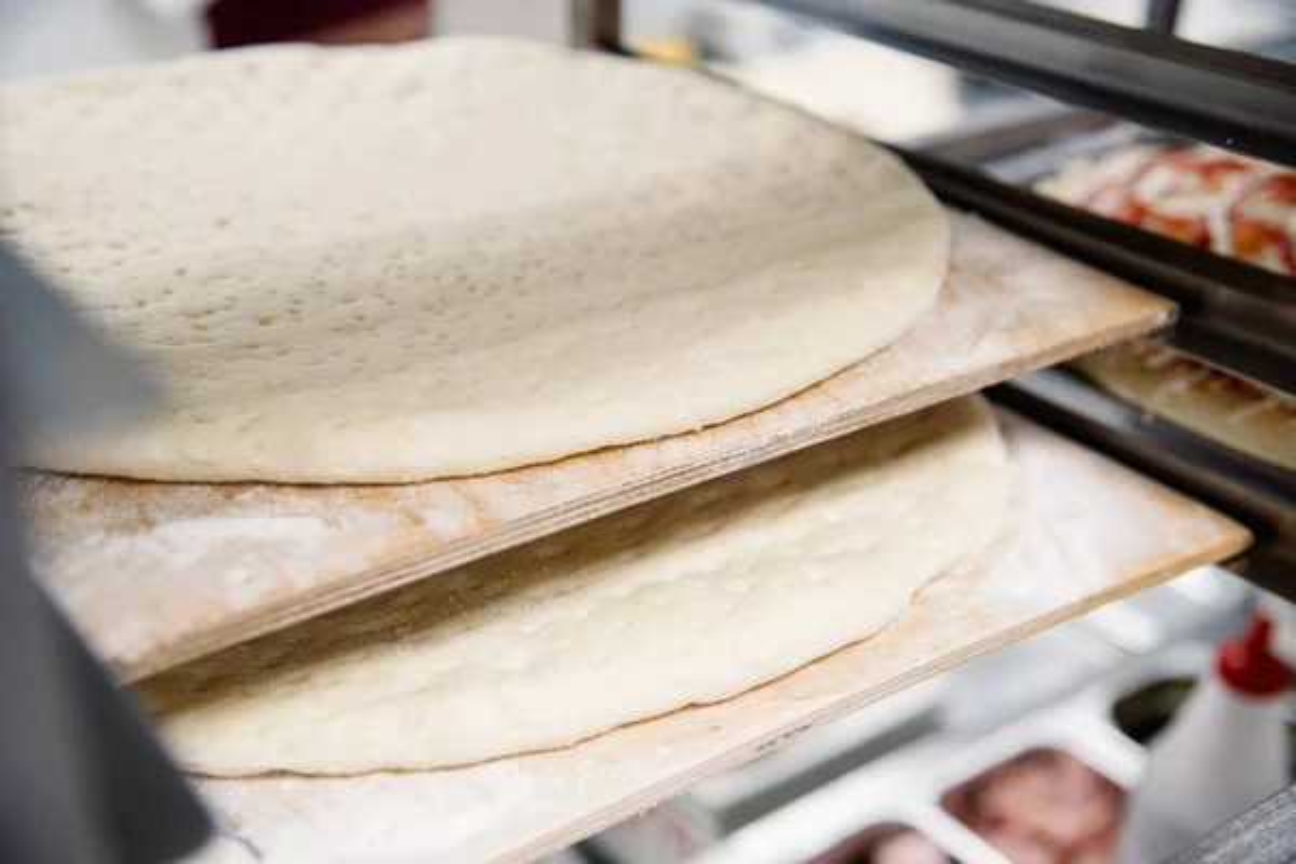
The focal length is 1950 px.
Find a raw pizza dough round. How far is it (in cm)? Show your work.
Position in the image: (603, 612)
Edge pixels: (176, 748), (1005, 482)
Size in the image = sqrt((1005 - 176)^2 + (748 - 482)^2) = 871 px
True size: about 34.3 cm
Depth = focal length * true size / size in the image = 1950 * 34.3 / 871 = 76.8 cm
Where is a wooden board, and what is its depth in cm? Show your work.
Position in the image: (407, 534)
Edge pixels: (70, 603), (1158, 301)
Size in the image = sqrt((1158 - 70)^2 + (603 - 301)^2) = 1129 px
True size: about 39.4 cm
Depth = focal length * true size / size in the image = 1950 * 39.4 / 1129 = 68.1 cm
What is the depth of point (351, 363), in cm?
75.8
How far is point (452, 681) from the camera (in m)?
0.73
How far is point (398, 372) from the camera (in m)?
0.75
